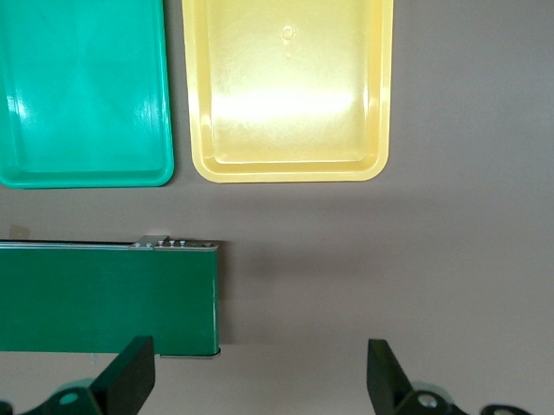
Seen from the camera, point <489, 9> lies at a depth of 18.6 inches.
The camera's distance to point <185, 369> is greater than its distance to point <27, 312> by 3.3 inches.
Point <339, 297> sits 21.6 inches from the camera.
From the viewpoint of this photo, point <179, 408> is 23.3 inches away.
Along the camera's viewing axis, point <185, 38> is 18.6 inches out.
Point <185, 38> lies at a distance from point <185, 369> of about 19.2 inches.
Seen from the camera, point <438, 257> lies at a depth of 20.9 inches.
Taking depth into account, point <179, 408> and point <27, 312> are 10.9 inches apart.
